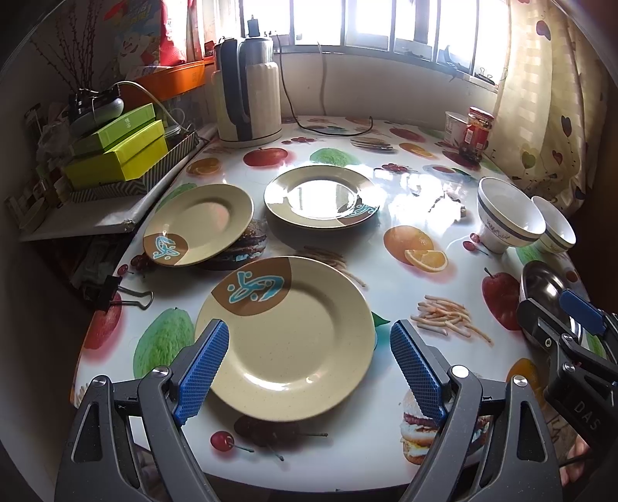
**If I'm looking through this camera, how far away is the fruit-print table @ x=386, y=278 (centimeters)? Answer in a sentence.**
The distance between the lens and the fruit-print table @ x=386, y=278 is 22.9 cm.

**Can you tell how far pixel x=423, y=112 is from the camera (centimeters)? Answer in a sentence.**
The camera sees pixel x=423, y=112 at a depth of 56.6 cm.

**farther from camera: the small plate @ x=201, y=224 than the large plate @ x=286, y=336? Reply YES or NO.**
YES

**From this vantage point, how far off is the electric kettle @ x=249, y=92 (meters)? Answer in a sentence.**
The electric kettle @ x=249, y=92 lies at roughly 0.357 m from the camera.

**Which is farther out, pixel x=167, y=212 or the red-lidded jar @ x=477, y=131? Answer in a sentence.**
Of pixel x=167, y=212 and the red-lidded jar @ x=477, y=131, the one farther from the camera is the red-lidded jar @ x=477, y=131.

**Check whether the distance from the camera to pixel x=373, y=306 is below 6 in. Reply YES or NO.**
NO

